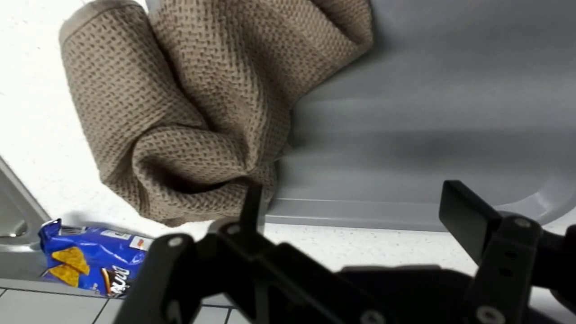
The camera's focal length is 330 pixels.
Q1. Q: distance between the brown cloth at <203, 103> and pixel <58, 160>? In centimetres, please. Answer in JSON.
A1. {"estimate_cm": 22.2}

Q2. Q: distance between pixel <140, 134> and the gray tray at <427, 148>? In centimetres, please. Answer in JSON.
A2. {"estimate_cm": 21.0}

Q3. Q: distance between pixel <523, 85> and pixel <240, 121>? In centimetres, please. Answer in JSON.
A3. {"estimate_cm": 19.3}

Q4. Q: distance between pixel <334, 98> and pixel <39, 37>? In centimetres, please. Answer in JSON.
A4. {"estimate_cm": 23.7}

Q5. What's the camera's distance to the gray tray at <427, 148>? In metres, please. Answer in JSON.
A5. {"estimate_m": 0.261}

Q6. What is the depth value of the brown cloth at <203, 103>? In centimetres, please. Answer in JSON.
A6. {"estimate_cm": 22.5}

